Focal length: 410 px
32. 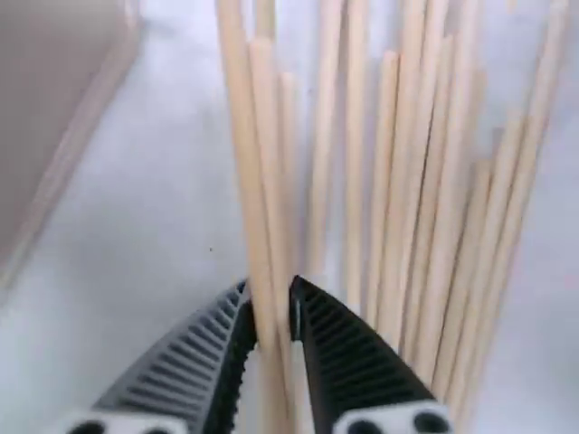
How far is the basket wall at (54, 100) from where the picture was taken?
13.1 cm
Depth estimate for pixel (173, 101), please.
13.1 cm
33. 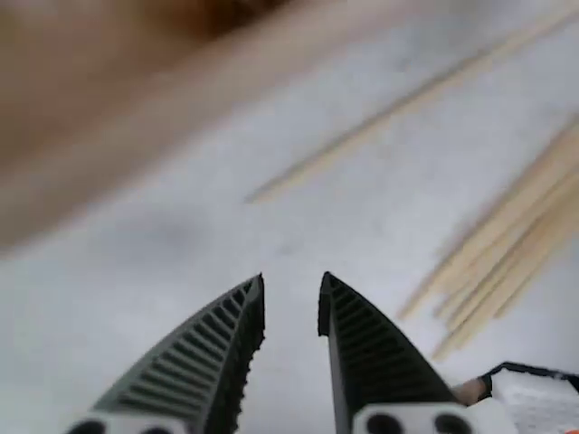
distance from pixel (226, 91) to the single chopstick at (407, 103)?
8.1 cm
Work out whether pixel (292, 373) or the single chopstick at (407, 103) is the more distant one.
Pixel (292, 373)
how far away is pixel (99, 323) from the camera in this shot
22.9 cm
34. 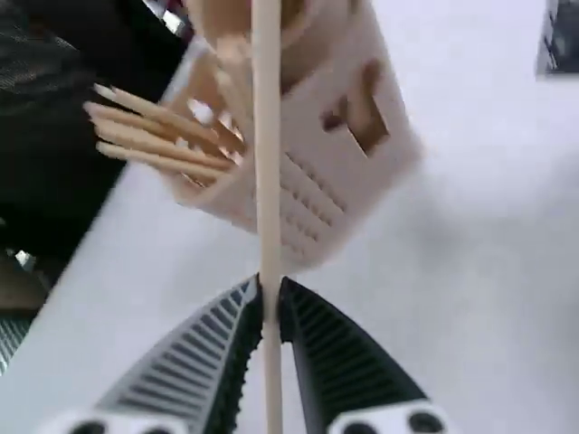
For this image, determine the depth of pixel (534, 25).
30.6 cm
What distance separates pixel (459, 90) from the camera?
31.9 cm
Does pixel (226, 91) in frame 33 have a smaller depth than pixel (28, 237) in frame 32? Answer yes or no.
No
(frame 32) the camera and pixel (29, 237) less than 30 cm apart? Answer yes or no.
Yes
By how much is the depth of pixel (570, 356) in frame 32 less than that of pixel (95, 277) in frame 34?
30.2 cm
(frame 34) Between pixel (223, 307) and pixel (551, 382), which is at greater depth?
Pixel (551, 382)
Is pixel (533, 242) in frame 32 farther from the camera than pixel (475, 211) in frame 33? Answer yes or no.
No
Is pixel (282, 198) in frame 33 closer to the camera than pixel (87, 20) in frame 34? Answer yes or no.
Yes
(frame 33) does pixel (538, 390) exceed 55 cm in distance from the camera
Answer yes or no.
No
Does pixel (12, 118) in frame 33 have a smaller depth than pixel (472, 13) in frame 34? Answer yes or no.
Yes
